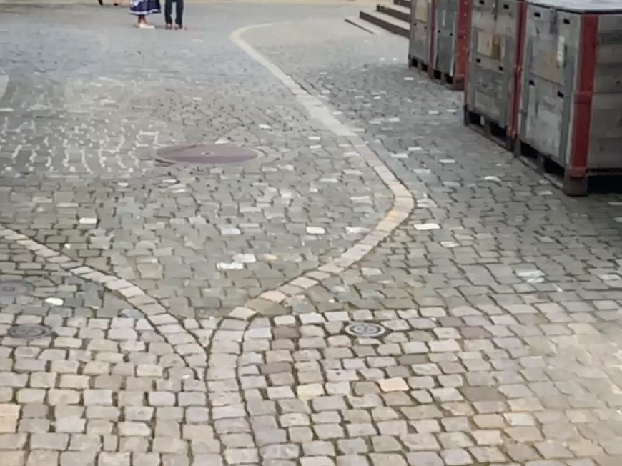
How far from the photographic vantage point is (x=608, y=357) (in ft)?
12.4

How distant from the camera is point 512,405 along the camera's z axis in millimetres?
3427

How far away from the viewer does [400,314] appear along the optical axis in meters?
4.15

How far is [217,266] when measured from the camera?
4640mm

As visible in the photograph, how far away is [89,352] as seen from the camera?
375cm

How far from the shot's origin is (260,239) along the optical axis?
196 inches

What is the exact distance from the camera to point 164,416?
3.31m

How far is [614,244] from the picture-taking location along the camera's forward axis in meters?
4.94
